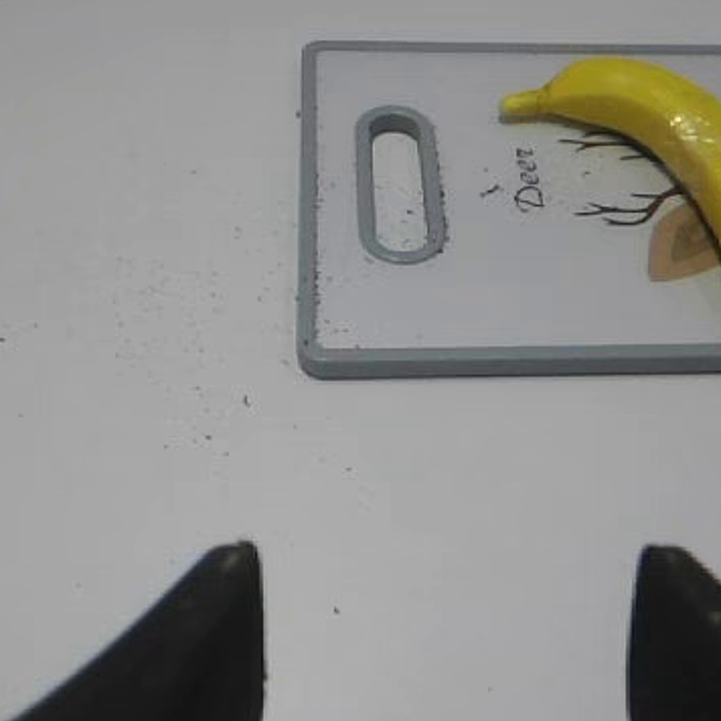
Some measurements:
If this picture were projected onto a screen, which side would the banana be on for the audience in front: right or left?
right
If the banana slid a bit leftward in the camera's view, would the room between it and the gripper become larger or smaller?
smaller
